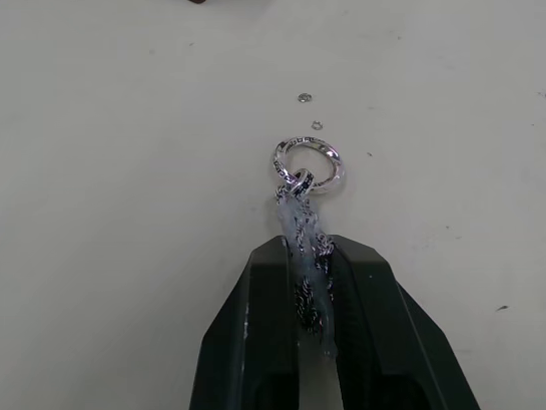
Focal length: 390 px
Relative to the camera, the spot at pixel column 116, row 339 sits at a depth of 9.1 cm.
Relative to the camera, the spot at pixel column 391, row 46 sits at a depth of 14.1 cm.
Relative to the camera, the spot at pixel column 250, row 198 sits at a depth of 10.9 cm.
